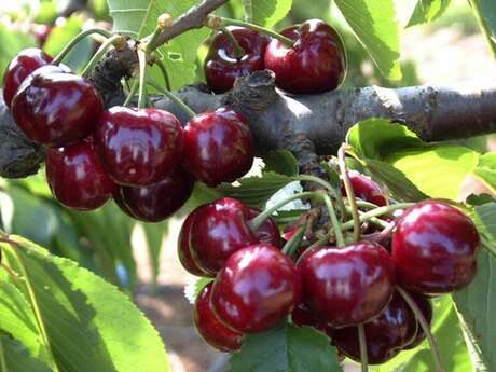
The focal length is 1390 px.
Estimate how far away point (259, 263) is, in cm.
38.4
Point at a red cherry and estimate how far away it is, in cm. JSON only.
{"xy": [347, 283], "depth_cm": 38.7}
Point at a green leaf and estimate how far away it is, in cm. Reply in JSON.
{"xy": [256, 189], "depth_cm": 43.9}
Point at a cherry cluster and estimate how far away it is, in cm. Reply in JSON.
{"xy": [329, 274], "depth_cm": 38.5}
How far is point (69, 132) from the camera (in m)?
0.432
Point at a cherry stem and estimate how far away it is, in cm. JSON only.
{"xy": [349, 191], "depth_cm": 40.3}
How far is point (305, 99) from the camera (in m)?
0.483
